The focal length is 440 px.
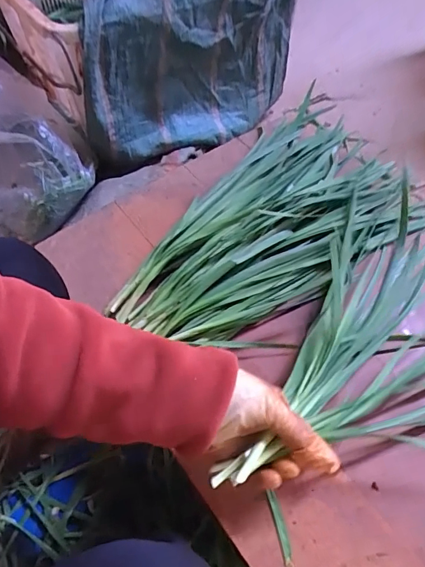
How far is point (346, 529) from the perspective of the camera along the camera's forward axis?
0.37 m

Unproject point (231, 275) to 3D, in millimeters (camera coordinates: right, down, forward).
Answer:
(19, -7, 458)

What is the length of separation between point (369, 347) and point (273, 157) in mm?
287

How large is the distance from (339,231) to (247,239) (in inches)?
4.43

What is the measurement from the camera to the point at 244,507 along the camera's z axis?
1.243 feet

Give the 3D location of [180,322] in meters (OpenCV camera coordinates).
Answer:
(-0.033, 0.041, 0.443)

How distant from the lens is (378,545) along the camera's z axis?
1.205 ft

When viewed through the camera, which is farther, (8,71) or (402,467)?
(8,71)

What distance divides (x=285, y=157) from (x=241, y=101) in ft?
1.78

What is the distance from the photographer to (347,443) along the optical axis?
408 millimetres

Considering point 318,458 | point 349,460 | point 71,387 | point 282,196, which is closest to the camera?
point 71,387

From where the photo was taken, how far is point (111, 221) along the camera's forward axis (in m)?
0.52

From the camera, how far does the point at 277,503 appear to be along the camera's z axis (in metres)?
0.38

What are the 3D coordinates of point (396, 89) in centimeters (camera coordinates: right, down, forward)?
(49.4, -51.9, 125.1)

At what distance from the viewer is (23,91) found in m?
0.95

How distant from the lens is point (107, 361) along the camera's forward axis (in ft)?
0.98

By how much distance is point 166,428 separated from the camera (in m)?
0.31

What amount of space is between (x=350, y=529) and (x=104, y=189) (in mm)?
821

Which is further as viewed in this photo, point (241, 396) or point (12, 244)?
point (12, 244)

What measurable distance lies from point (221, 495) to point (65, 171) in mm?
708

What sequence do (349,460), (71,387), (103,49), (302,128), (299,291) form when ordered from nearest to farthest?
(71,387), (349,460), (299,291), (302,128), (103,49)

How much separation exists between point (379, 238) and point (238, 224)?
0.560ft

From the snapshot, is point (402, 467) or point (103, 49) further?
point (103, 49)
